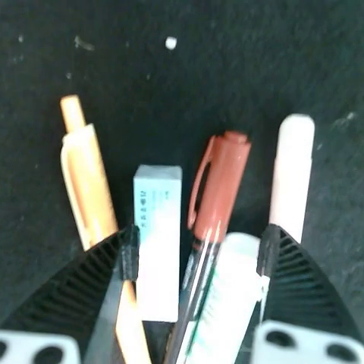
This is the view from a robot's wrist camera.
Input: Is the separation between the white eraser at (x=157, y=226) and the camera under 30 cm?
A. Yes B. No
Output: A
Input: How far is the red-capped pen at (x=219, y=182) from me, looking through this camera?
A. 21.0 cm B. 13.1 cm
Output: B
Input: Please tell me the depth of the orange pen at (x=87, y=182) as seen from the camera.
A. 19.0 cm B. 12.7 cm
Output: B
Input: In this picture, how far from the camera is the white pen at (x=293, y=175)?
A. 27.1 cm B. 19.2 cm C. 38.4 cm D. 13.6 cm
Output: D
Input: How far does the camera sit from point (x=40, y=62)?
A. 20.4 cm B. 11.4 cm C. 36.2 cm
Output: B
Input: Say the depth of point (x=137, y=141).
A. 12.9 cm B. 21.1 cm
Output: A
